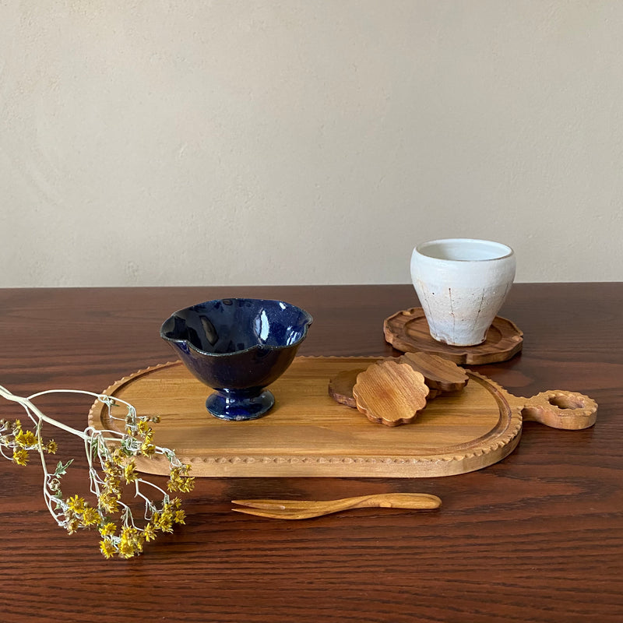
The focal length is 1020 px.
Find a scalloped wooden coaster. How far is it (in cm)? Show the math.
Position in the image: (422, 341)
Edges: (383, 330), (520, 349)
Span in pixels = sqrt((520 - 383)**2 + (349 - 330)**2) = 138 px
Real span ~ 12.3 cm
Distance = focal length * real span / span in pixels = 1020 * 12.3 / 138 = 90.9 cm
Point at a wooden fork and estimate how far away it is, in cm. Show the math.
Position in the image: (336, 505)
Edges: (233, 510), (438, 499)
Span in pixels = sqrt((438 - 233)**2 + (510 - 499)**2) = 205 px
Real span ~ 13.2 cm
Distance = focal length * real span / span in pixels = 1020 * 13.2 / 205 = 65.7 cm
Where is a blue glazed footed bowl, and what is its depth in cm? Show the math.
Position in the image: (237, 350)
Edges: (174, 350), (297, 348)
Span in pixels = sqrt((297 - 174)**2 + (350 - 348)**2) = 123 px
Real span ~ 9.2 cm
Distance = focal length * real span / span in pixels = 1020 * 9.2 / 123 = 76.3 cm
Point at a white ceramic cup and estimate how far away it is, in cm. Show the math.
Position in the image: (462, 286)
Edges: (451, 344), (470, 238)
Span in pixels = sqrt((470 - 451)**2 + (344 - 238)**2) = 108 px
Real span ~ 9.3 cm
Distance = focal length * real span / span in pixels = 1020 * 9.3 / 108 = 87.8 cm
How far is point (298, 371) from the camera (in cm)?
82.7
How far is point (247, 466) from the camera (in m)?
0.688
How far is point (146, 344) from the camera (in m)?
0.907
